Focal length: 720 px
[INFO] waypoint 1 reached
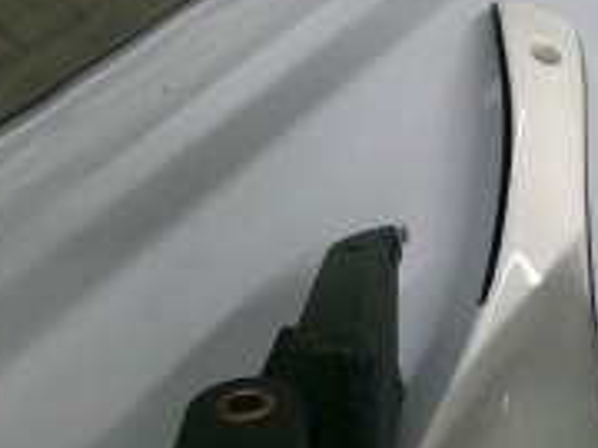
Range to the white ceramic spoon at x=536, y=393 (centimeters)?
The depth is 9.1 cm.
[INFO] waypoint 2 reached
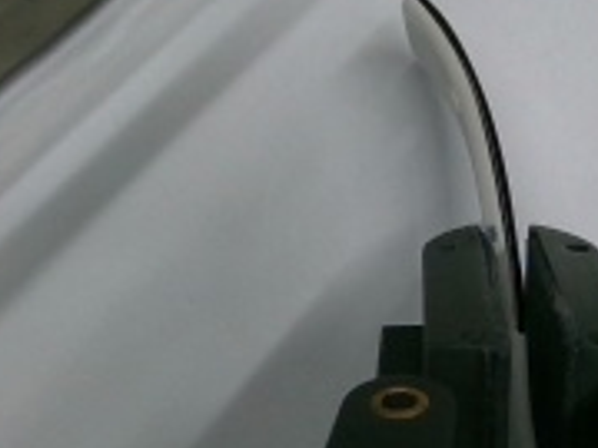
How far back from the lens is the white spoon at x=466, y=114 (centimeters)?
Approximately 13.5 cm.
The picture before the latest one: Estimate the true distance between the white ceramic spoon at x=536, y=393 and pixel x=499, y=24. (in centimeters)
approx 8.0 cm
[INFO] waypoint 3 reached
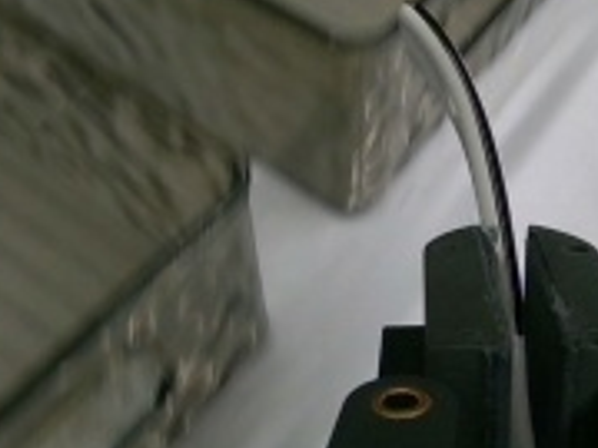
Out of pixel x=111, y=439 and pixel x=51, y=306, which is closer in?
Pretty sure it's pixel x=111, y=439.
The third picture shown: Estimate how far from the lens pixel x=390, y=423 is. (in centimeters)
Roughly 6.7 cm.
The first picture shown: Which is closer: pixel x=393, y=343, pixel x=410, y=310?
Going with pixel x=393, y=343.
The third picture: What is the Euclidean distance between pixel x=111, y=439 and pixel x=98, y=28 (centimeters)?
Somewhere around 13.1 cm.
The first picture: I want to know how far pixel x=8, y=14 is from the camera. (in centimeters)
Roughly 11.1 cm from the viewpoint.
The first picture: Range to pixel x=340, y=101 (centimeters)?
I'd say 13.3 cm.
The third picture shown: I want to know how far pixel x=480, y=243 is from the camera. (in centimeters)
It's about 10.1 cm away.
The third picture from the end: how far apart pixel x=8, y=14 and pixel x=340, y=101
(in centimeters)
I'd say 5.3 cm.
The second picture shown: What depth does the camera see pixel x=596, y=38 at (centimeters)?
14.5 cm.
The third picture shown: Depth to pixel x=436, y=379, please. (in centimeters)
Somewhere near 7.8 cm.
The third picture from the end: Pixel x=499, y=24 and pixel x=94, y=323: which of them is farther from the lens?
I'd go with pixel x=499, y=24.
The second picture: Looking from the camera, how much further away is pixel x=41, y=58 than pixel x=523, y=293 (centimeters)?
It's 5.6 cm deeper.
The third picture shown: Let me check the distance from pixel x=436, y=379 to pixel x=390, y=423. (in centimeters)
1.2 cm
